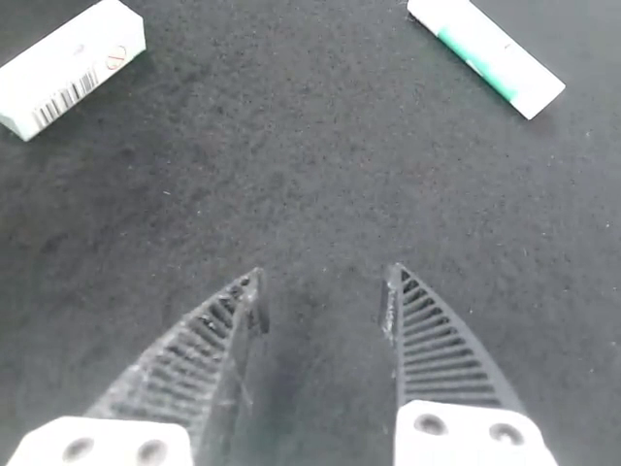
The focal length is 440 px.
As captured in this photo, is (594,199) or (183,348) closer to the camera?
(183,348)

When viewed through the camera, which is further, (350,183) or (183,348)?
(350,183)

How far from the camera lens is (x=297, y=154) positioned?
17.3cm

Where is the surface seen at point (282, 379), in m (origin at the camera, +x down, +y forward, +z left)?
(0.047, 0.141, 0.011)

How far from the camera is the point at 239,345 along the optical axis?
10.8 cm

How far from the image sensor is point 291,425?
0.14 m

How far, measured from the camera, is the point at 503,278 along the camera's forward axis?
0.17 m

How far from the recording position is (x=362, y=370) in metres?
0.15

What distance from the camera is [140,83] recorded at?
0.558ft

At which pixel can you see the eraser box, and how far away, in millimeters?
(68, 68), 148 millimeters

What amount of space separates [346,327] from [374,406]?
0.03 metres

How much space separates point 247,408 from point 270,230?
6.0cm

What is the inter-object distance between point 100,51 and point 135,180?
0.05 m

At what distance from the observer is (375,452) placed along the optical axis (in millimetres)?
139

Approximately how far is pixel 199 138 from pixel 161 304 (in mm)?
65

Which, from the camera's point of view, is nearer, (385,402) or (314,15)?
(385,402)

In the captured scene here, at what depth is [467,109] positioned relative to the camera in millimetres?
202

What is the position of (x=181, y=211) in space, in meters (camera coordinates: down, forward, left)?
(-0.008, 0.154, 0.048)
